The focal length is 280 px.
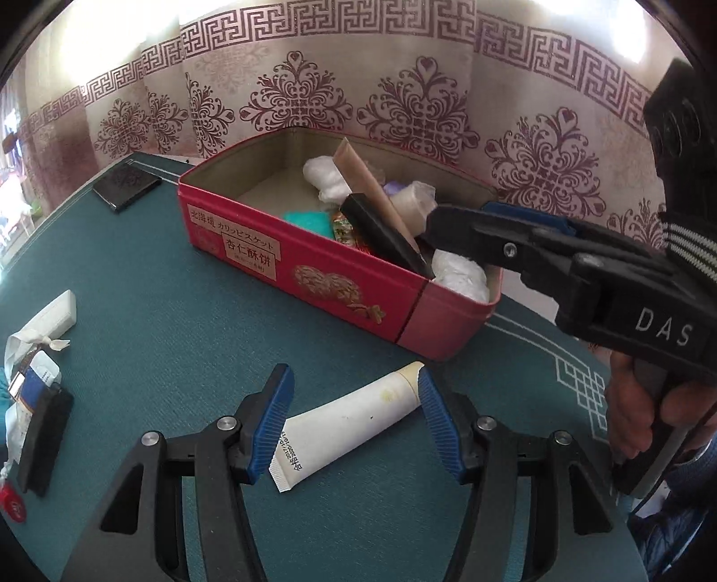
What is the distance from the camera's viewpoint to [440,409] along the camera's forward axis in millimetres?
84

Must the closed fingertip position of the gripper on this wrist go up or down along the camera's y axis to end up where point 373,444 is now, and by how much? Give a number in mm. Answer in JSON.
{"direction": "down", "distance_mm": 44}

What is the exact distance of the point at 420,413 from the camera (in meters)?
0.15

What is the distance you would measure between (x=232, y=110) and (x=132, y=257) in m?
0.21

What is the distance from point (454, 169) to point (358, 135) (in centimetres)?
11.1

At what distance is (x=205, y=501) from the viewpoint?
0.04 meters

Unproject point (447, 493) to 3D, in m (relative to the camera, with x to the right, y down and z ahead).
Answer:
(0.051, 0.106, 0.117)

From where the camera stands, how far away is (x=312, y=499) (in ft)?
0.37

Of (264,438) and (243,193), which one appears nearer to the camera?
(264,438)

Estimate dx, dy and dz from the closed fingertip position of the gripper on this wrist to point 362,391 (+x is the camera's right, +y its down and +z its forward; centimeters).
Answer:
(0.5, 1.4, 1.0)

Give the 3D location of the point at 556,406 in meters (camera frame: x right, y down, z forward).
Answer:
(0.153, 0.081, 0.155)

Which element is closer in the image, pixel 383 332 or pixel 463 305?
pixel 463 305

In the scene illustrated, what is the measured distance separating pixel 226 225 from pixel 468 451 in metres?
0.18

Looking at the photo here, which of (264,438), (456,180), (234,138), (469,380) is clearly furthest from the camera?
(234,138)

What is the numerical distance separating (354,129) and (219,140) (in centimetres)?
18.5

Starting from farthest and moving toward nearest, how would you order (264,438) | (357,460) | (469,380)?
(469,380) > (357,460) > (264,438)

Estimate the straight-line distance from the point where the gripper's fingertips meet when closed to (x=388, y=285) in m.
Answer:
0.05

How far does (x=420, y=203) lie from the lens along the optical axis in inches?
7.57

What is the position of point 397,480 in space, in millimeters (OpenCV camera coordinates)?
(23, 96, 122)

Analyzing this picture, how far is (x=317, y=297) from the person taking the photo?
18.1 cm

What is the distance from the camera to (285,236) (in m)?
0.15

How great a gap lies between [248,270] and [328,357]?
9.1 cm

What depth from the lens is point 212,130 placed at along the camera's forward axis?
28.1 cm

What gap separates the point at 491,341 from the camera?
187 millimetres

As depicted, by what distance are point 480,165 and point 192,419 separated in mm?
332

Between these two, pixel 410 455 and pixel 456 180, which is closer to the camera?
pixel 410 455

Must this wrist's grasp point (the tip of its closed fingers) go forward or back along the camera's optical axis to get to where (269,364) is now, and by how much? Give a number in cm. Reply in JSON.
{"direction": "forward", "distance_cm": 2.7}
